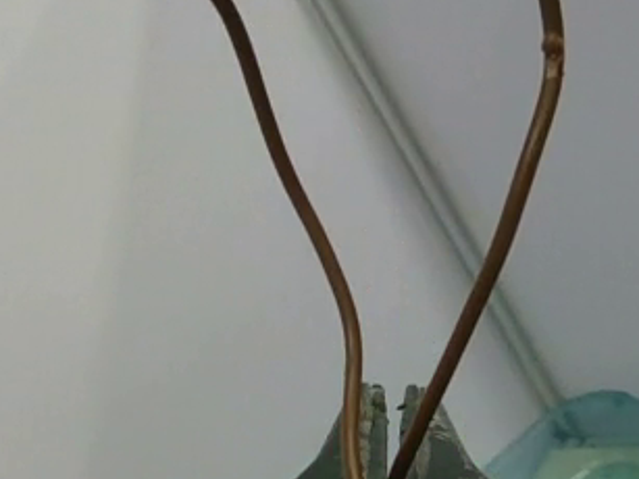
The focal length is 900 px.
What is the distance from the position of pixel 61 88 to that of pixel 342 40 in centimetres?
33.9

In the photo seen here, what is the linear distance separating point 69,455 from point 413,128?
54.4 centimetres

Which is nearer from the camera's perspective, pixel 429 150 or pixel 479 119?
pixel 479 119

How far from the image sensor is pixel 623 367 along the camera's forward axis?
1.093 m

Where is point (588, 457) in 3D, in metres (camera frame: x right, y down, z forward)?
(0.329, 0.267, 1.065)

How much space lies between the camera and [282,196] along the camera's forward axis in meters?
0.966

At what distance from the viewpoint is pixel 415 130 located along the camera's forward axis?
42.54 inches

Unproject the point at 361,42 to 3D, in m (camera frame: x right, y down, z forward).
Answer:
(0.050, -0.226, 1.053)

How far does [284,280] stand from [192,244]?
0.113 m

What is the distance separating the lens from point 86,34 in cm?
85.6

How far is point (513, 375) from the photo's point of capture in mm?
1121

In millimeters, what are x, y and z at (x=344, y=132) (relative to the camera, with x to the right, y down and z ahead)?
(31, -121, 1039)

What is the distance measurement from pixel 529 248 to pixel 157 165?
0.463 m

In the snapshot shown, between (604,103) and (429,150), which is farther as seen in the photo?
(429,150)

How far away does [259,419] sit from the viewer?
90.8 centimetres

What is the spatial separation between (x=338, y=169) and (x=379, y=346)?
20.7cm

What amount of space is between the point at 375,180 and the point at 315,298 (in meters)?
0.175

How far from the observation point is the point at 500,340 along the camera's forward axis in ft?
3.804

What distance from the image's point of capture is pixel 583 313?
108.2 centimetres

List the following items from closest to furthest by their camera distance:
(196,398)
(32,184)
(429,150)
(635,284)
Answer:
(32,184)
(196,398)
(635,284)
(429,150)

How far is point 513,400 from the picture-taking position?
115.7cm

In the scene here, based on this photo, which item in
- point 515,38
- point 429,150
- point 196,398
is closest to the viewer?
point 196,398
